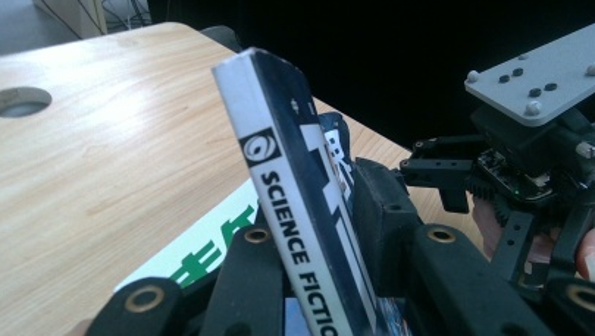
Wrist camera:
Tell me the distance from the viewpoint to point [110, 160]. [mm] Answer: Somewhere near 268 millimetres.
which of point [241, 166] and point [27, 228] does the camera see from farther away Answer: Point [241, 166] is the more distant one.
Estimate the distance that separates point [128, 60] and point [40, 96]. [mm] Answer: Around 103 millimetres, point to point.
